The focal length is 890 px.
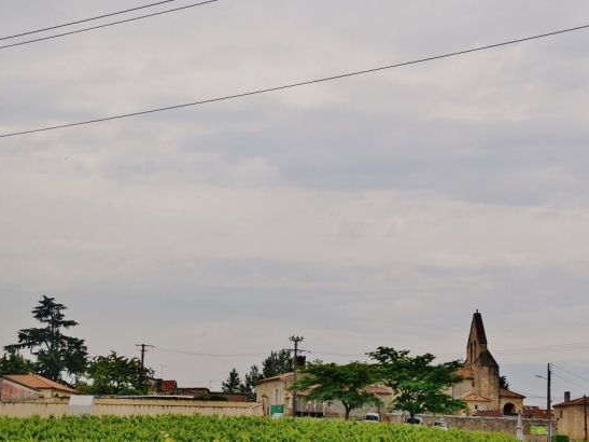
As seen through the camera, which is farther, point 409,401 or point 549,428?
point 549,428

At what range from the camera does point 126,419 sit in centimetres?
3618

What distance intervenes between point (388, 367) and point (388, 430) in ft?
90.2

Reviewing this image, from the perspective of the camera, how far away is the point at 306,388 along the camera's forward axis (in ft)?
222

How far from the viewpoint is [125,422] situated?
117 ft

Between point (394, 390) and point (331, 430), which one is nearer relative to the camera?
point (331, 430)

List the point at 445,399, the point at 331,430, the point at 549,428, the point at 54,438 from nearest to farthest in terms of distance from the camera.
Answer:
the point at 54,438
the point at 331,430
the point at 445,399
the point at 549,428

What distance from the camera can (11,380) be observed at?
5571 centimetres

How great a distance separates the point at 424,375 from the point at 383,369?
2.97 m

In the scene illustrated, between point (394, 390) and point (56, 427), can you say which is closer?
point (56, 427)

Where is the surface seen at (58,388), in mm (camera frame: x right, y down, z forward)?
(-20064, 14262, 75424)

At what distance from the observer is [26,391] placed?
58.7 m

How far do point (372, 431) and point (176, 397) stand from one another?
1463 inches

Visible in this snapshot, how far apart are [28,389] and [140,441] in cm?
3018

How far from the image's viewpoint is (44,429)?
3334 centimetres

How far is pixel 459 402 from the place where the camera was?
6322 cm

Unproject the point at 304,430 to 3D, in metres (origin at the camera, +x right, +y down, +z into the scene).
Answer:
(0.40, 8.59, 36.34)

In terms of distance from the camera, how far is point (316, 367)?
6744 centimetres

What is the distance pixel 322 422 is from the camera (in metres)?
40.2

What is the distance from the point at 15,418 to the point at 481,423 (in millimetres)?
46354

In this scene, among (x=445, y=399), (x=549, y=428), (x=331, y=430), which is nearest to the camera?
(x=331, y=430)

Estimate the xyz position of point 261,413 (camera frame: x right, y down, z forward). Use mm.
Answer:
(-2600, 14999, 69121)

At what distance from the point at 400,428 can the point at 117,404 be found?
20606mm
